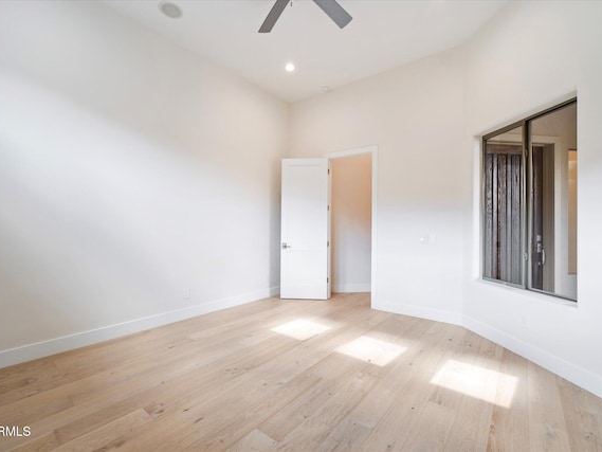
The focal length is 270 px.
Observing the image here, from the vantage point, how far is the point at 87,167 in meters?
2.66

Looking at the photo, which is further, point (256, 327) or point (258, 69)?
point (258, 69)

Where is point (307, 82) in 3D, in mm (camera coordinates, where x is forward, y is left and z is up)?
(4338, -90, 2286)

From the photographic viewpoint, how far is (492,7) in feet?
9.37

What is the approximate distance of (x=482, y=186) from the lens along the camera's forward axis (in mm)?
3324

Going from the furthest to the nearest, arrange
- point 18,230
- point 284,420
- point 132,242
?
point 132,242
point 18,230
point 284,420

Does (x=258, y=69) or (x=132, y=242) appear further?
(x=258, y=69)

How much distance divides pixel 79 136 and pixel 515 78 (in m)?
4.32

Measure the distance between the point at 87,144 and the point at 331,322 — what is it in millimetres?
3340

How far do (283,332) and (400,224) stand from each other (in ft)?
7.08

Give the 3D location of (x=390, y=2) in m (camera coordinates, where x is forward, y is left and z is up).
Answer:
(2.76, -0.89, 2.24)

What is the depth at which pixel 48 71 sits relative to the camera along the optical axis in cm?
244

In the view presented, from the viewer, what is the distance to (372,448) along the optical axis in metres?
1.49

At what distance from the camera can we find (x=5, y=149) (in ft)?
7.34

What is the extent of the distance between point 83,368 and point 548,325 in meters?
4.00

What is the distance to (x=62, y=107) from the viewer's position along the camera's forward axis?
2.52 metres

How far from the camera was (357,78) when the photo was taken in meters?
4.24

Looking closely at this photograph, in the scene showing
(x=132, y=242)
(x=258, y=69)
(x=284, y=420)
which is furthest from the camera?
(x=258, y=69)

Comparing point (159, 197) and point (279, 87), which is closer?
point (159, 197)

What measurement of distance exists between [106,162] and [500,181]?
4363 millimetres

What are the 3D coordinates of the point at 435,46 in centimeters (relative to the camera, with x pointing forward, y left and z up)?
(345, -167, 224)

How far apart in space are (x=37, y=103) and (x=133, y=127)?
0.80 m

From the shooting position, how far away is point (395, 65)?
12.7 feet
